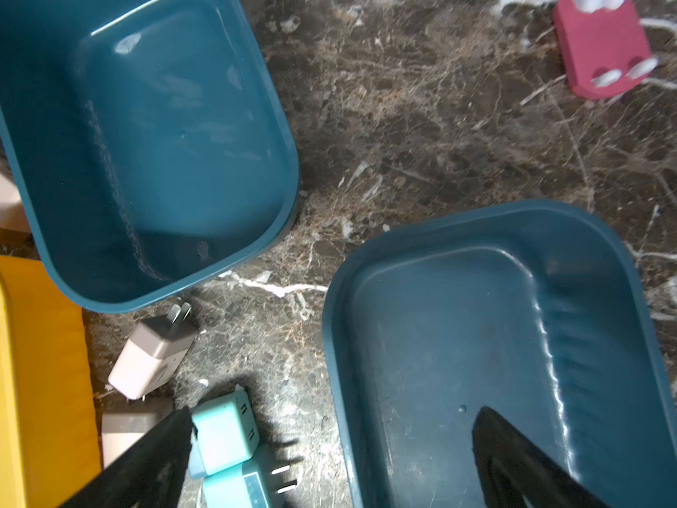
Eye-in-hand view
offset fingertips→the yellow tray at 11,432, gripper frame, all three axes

left 18.9 cm / down 7.4 cm / forward 4.4 cm

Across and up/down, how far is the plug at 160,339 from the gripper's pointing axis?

left 11.2 cm / down 4.2 cm

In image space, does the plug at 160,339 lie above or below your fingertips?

above

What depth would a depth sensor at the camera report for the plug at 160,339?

18.9 cm

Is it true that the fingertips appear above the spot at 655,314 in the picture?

no

